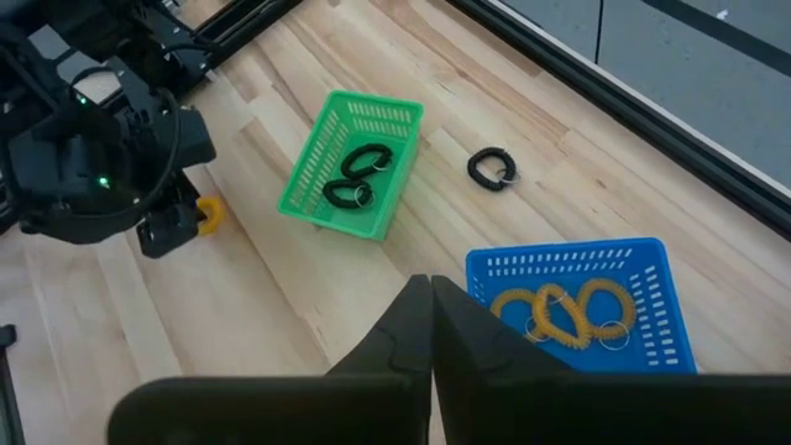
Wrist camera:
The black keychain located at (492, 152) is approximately 4.4 cm in width.
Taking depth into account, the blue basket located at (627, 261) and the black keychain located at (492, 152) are 17.1 cm apart.
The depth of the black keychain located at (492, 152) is 43.2 cm.
